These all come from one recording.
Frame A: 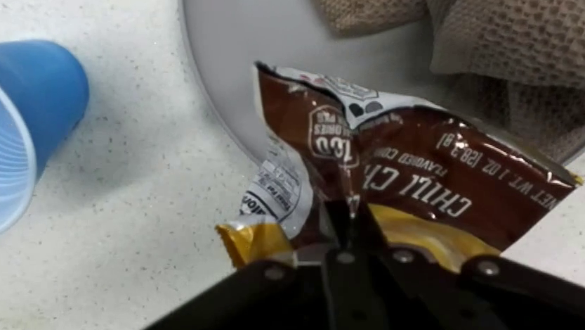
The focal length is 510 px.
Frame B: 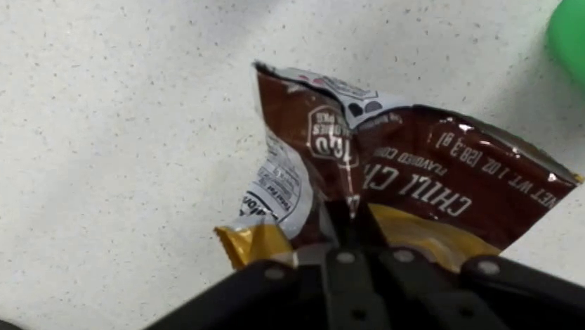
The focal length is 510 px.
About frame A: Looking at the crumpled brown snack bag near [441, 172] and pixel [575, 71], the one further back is pixel [575, 71].
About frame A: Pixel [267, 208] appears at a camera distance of 17 cm.
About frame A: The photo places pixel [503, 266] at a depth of 12 cm.
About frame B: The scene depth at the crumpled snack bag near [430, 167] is 17 cm.
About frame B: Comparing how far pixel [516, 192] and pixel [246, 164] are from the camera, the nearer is pixel [516, 192].
